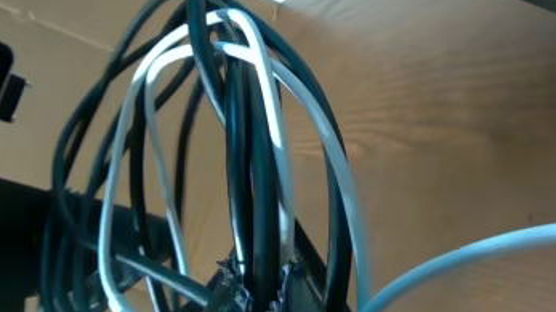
(1) How far does the surface at (495,215) lie from the point of view of this shot, in metres? Leave out the unit.
Solution: 0.320
(2) How far does the surface at (353,95) lie from the point of view of this shot, in metres? Leave out the unit.
Solution: 0.562
(3) How far does the surface at (449,212) lie from the point of view of this shot, in metres? Leave out the unit.
Solution: 0.358
(4) How far does the surface at (40,176) lie from the point of view of this shot, in metres? Leave out the unit.
Solution: 0.864
(5) How far does the surface at (109,37) lie from the point of view of this shot, in metres? Leave out the unit.
Solution: 0.909
(6) How far does the surface at (39,149) lie from the point of view of this shot, in metres? Leave out the unit.
Solution: 0.864
